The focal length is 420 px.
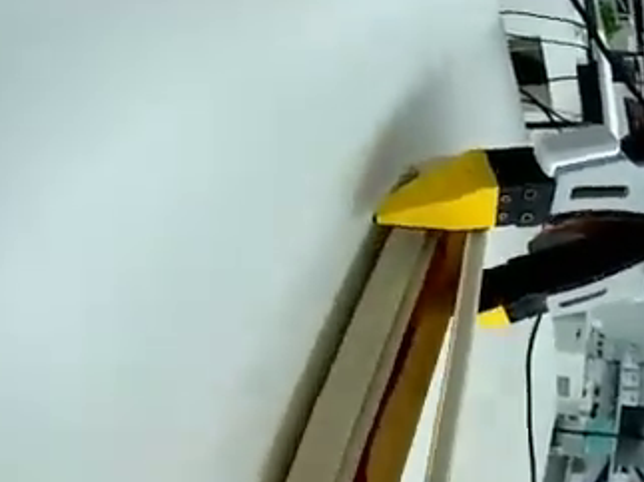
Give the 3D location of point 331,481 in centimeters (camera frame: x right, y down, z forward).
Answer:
(0.0, 7.3, 11.5)

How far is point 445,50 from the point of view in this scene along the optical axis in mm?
263

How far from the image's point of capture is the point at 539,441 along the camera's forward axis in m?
0.668

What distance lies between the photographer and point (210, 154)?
0.378 feet

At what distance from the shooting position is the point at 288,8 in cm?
13.8

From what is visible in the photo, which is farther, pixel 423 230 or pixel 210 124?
pixel 423 230

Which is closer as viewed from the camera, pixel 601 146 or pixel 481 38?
pixel 601 146

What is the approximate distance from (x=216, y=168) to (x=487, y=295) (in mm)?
142

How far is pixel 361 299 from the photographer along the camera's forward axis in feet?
0.515

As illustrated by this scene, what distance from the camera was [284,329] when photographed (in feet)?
0.451

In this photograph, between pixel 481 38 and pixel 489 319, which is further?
pixel 481 38

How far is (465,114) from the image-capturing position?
29.3 centimetres

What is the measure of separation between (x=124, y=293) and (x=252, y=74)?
0.076 m

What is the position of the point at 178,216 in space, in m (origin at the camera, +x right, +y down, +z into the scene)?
(-0.038, -0.008, 0.107)

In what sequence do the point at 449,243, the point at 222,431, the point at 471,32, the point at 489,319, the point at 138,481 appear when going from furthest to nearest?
the point at 471,32
the point at 489,319
the point at 449,243
the point at 222,431
the point at 138,481

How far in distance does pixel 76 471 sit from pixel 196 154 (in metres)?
0.084

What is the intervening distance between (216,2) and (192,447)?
5.03 inches

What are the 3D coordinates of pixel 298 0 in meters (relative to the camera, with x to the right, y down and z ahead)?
(-0.015, -0.092, 0.142)

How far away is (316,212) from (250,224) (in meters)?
0.033

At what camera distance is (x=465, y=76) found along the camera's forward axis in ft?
0.967

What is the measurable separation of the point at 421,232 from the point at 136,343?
11.7 centimetres

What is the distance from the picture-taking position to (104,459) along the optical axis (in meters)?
0.081

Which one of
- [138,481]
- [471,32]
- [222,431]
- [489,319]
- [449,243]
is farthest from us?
[471,32]
